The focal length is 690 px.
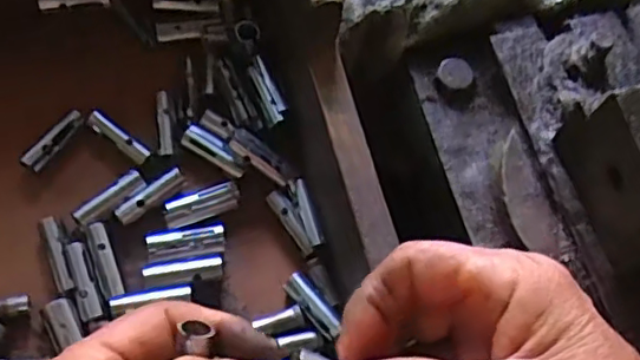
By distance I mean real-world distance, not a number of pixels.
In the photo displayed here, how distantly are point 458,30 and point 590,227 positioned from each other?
12.3cm

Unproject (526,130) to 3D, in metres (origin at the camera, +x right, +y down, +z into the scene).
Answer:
(0.101, -0.024, 0.342)

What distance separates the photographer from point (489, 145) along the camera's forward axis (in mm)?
355

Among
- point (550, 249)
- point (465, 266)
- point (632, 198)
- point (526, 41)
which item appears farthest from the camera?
point (526, 41)

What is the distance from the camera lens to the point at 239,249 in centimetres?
35.0

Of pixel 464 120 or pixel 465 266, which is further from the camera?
pixel 464 120

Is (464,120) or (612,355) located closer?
(612,355)

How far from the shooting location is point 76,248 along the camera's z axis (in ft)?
1.056

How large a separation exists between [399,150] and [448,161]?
35mm

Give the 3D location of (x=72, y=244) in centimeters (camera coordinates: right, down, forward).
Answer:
(-11.6, 3.0, 32.2)

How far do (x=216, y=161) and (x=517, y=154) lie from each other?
14.9cm

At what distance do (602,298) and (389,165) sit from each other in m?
0.130

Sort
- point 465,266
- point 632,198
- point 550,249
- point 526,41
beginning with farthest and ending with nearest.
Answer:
point 526,41, point 550,249, point 632,198, point 465,266

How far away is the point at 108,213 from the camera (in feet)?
1.087

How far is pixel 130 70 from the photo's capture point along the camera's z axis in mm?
368

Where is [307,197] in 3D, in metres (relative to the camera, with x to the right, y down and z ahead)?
(-0.006, 0.009, 0.353)

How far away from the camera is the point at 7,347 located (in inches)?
11.95

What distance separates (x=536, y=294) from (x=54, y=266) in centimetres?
21.4

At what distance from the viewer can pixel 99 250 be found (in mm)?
321

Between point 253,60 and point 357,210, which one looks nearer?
point 357,210

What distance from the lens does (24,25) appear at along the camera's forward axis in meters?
0.366

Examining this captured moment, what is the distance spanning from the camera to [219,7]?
38.6 centimetres
